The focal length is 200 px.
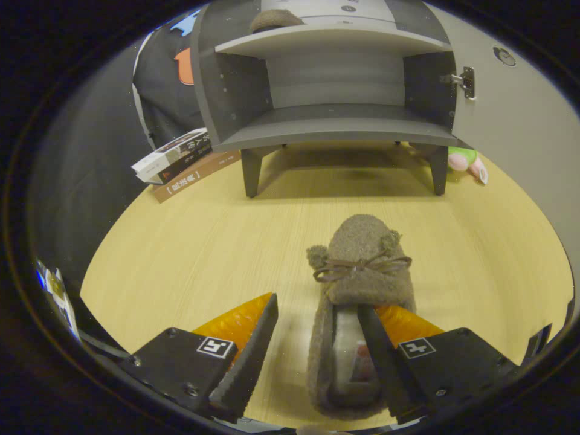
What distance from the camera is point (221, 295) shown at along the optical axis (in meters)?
0.220

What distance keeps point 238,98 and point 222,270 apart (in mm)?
325

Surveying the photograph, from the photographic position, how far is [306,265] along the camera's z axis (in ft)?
0.763

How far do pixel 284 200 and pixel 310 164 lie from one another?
153mm

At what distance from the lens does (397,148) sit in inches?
17.54

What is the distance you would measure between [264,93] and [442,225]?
0.485 metres

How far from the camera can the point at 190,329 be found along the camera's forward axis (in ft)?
0.607

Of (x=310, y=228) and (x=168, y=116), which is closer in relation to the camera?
(x=310, y=228)

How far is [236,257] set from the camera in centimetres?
26.6

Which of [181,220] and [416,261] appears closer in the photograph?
[416,261]

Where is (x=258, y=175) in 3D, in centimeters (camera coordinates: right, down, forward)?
(-5.9, -8.7, 35.0)

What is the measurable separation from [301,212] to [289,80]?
41.1 centimetres

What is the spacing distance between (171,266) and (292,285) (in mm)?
210

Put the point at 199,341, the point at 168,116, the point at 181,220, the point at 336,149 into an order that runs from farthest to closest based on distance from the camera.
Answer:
the point at 168,116, the point at 336,149, the point at 181,220, the point at 199,341

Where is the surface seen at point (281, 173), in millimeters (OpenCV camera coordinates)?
(-20, -112, 429)

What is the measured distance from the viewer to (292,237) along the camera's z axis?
0.275m

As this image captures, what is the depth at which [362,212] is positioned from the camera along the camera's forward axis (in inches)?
11.24

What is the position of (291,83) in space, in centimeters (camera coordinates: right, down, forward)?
(-1.2, -39.9, 40.2)

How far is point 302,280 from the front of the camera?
0.709 ft

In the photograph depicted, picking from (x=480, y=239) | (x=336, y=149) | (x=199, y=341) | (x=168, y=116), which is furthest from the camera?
(x=168, y=116)

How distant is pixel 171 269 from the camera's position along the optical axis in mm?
271

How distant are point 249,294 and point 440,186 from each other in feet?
1.146

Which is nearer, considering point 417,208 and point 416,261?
point 416,261
